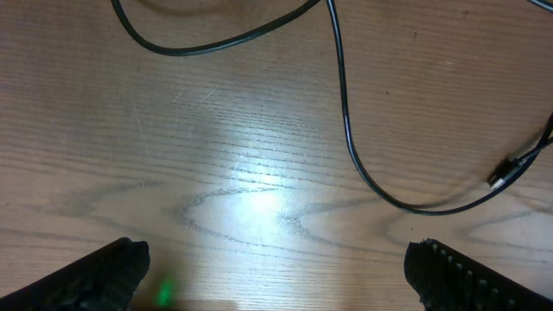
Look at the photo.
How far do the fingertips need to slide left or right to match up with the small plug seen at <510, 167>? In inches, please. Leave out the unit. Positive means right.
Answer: +8.9
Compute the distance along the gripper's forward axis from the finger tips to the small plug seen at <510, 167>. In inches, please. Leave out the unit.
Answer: 6.6
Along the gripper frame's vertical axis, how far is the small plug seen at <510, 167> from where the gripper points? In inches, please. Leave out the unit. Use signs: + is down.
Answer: +2.2
